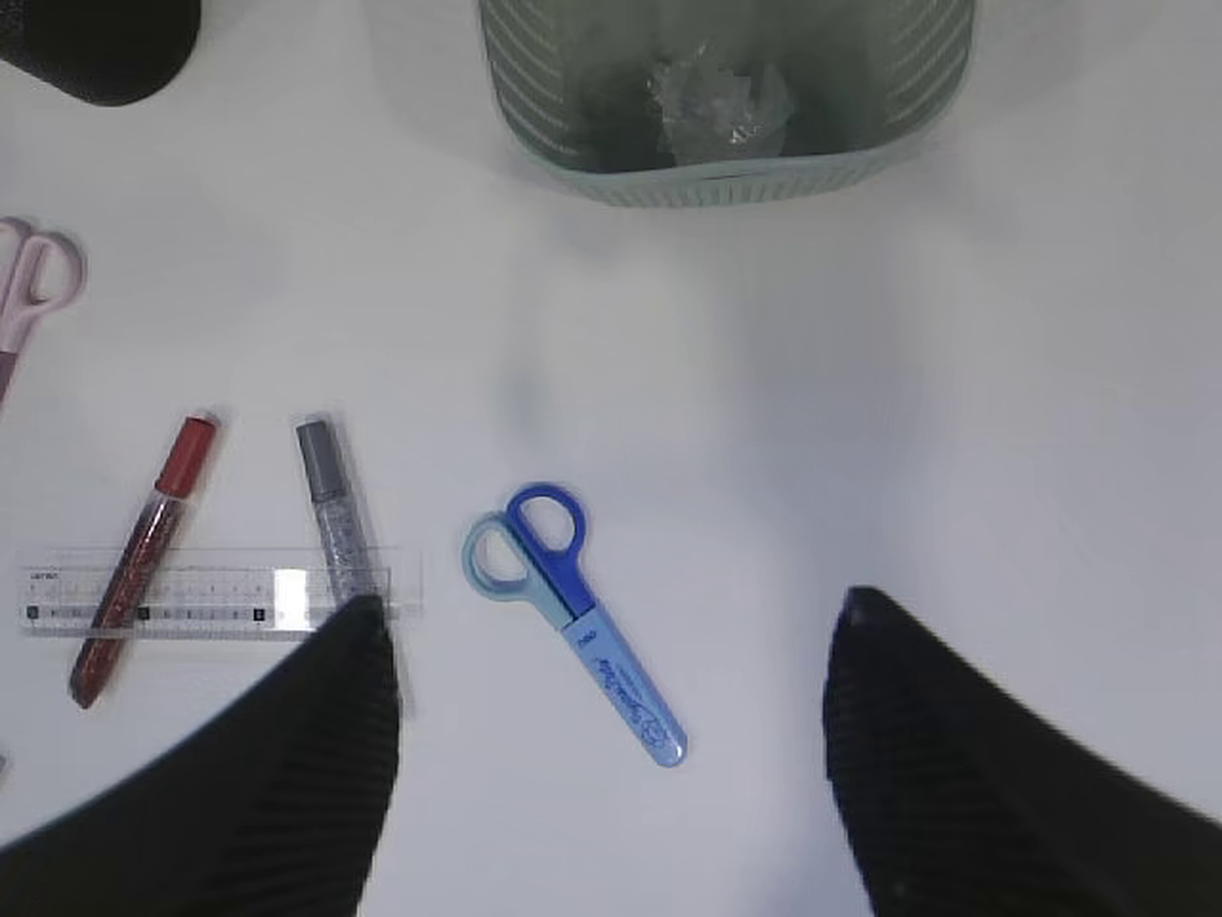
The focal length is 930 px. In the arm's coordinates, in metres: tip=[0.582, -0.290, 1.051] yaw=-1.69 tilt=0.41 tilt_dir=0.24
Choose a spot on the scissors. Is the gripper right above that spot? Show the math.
Scissors: pixel (554, 587)
Where the gripper would land: (688, 456)
Offset right in the picture ≈ -0.053 m
Offset up in the picture ≈ -0.053 m
Picture right, in the arm's axes = (cos(yaw), sin(yaw)) = (cos(-1.69), sin(-1.69)) = (-0.119, -0.993)
Picture up, in the arm's axes = (-sin(yaw), cos(yaw)) = (0.993, -0.119)
Move = offset right × picture right + offset up × picture up = -0.053 × (-0.119, -0.993) + (-0.053) × (0.993, -0.119) = (-0.046, 0.059) m
New position = tip + move = (0.582, -0.290) + (-0.046, 0.059) = (0.536, -0.231) m
Length of the move = √((-0.046)² + 0.059²) = 0.075 m
Lined up (within 0.02 m)? 0.075 ≥ 0.02, so no
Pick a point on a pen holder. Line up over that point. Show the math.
Pen holder: pixel (871, 71)
Where the gripper would land: (688, 456)
Offset right in the picture ≈ 0.070 m
Offset up in the picture ≈ 0.150 m
Picture right, in the arm's axes = (cos(yaw), sin(yaw)) = (cos(-1.69), sin(-1.69)) = (-0.119, -0.993)
Picture up, in the arm's axes = (-sin(yaw), cos(yaw)) = (0.993, -0.119)
Move = offset right × picture right + offset up × picture up = 0.070 × (-0.119, -0.993) + 0.150 × (0.993, -0.119) = (0.141, -0.087) m
New position = tip + move = (0.582, -0.290) + (0.141, -0.087) = (0.723, -0.377) m
Length of the move = √(0.141² + (-0.087)²) = 0.166 m
Lined up before moving (within 0.02 m)? 0.166 ≥ 0.02, so no
